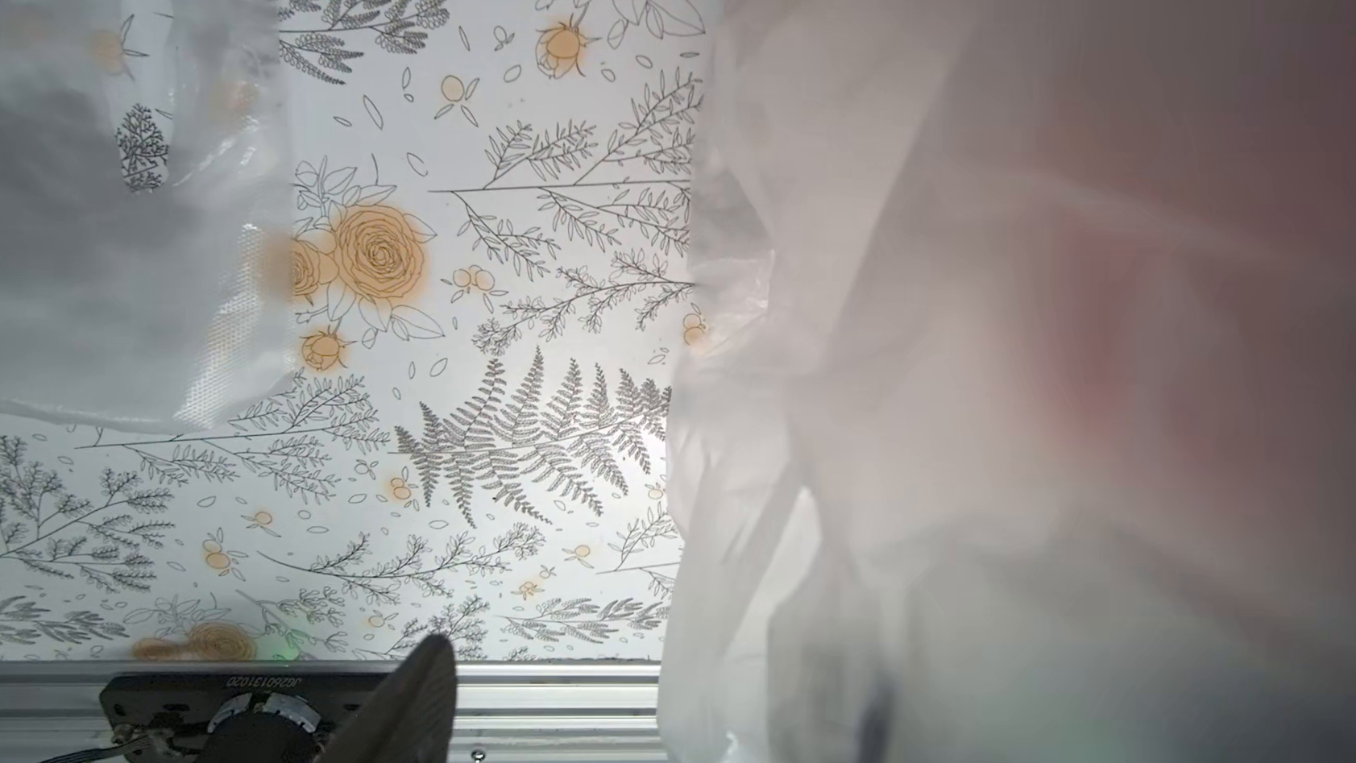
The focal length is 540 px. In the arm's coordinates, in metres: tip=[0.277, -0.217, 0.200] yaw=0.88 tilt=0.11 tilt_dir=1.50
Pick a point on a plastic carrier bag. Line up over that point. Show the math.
Plastic carrier bag: pixel (69, 199)
Where the gripper would land: (593, 301)
Offset right in the image ~ -0.226 m
Offset up in the image ~ 0.049 m
Image right, in the arm's axes = (cos(yaw), sin(yaw)) = (cos(0.88), sin(0.88)) = (0.637, 0.771)
Image up, in the arm's axes = (-sin(yaw), cos(yaw)) = (-0.771, 0.637)
Move = offset right * image right + offset up * image up = -0.226 * (0.637, 0.771) + 0.049 * (-0.771, 0.637) = (-0.182, -0.143) m
Target = tip + move = (0.277, -0.217) + (-0.182, -0.143) = (0.095, -0.360) m
Distance to move = sqrt((-0.182)**2 + (-0.143)**2) = 0.231 m
Already lined up (within 0.02 m)? 0.231 >= 0.02, so no
